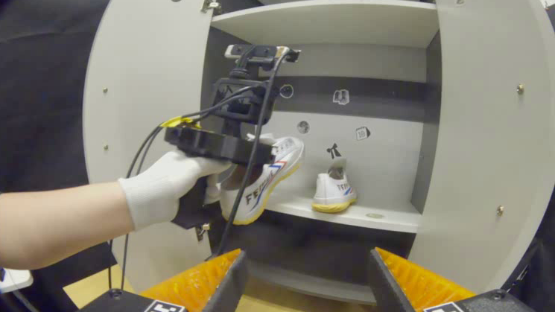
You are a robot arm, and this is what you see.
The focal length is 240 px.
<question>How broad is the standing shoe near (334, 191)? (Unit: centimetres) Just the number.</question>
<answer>7</answer>
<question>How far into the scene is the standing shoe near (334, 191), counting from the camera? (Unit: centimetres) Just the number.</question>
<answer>44</answer>
